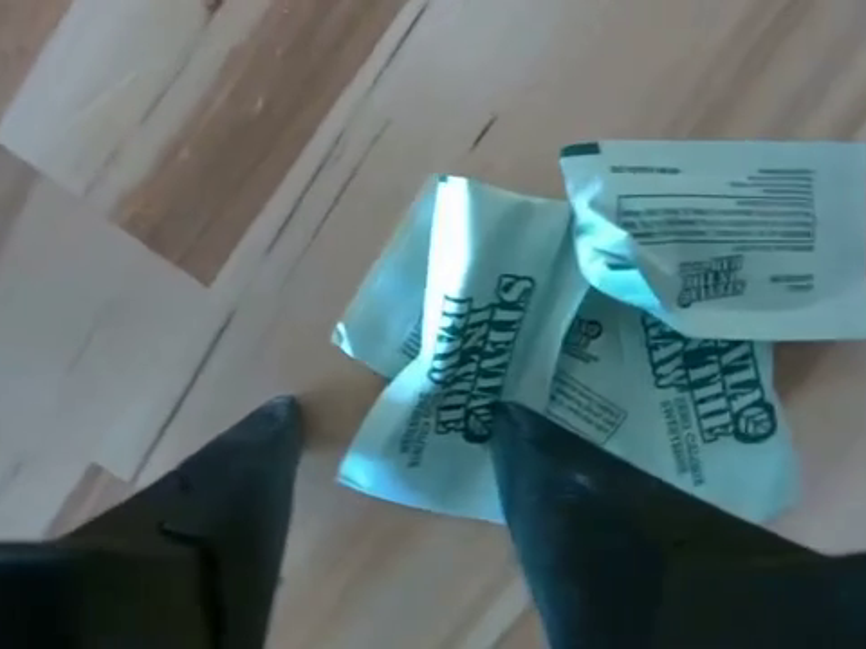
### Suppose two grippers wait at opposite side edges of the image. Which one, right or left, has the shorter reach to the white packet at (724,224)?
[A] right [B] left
A

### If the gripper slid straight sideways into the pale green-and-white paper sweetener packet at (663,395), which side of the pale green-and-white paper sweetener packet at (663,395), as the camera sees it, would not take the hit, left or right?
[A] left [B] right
B

